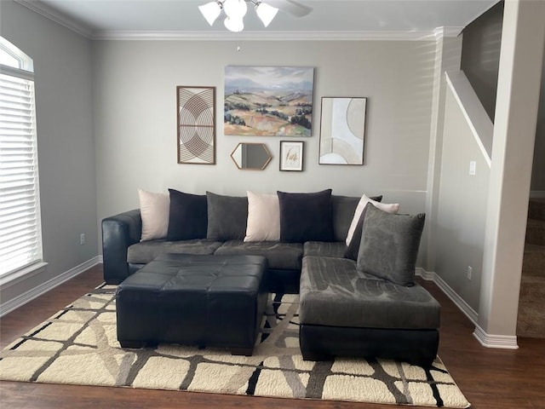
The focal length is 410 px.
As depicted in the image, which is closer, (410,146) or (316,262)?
(316,262)

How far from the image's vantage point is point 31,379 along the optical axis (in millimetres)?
2391

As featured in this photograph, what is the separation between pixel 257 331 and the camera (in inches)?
109

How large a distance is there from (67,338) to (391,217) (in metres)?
2.45

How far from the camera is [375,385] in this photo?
2.40 meters

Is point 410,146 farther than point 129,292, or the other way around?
point 410,146

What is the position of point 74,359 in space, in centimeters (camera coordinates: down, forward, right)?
(98, 261, -125)

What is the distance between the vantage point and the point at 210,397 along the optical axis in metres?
2.28

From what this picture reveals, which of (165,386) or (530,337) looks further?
(530,337)

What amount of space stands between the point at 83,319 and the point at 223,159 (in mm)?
2205

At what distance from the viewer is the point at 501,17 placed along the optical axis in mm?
4336

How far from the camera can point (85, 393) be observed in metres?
2.29

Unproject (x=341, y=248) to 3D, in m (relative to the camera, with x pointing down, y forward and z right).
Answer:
(0.41, 3.85, 0.65)

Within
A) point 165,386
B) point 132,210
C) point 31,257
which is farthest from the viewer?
point 132,210

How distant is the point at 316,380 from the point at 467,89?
3.08m

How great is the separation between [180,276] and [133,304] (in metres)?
0.37

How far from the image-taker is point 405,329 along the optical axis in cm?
258

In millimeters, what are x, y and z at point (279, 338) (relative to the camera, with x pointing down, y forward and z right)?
(959, 2951, 52)

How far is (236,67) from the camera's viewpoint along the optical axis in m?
4.47

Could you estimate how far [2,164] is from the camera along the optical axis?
10.8 ft

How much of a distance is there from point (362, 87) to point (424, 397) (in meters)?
3.16

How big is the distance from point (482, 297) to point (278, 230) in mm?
1880

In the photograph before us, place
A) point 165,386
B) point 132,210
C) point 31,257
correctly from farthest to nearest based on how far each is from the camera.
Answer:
point 132,210
point 31,257
point 165,386
